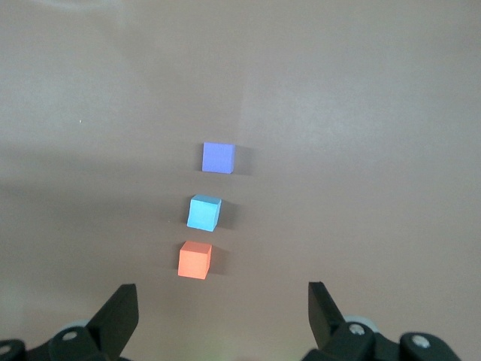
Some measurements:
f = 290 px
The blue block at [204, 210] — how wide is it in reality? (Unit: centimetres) Just about 6.3 centimetres.
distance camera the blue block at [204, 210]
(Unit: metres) About 0.627 metres.
